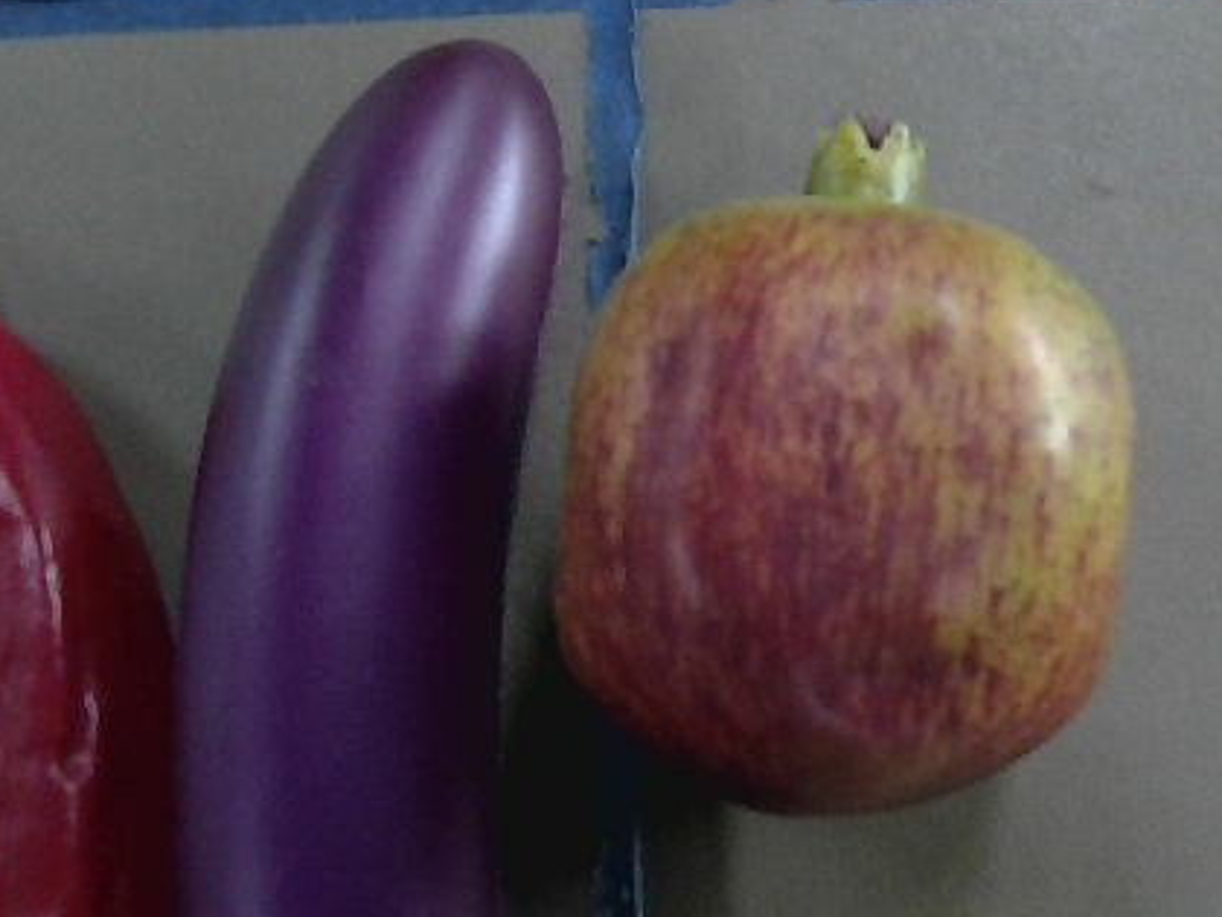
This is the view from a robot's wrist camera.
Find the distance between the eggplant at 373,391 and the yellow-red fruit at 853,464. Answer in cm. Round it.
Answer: 7
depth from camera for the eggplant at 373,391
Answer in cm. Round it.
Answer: 18
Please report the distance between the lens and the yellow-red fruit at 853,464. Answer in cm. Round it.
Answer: 14
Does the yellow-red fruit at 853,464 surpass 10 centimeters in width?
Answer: No.
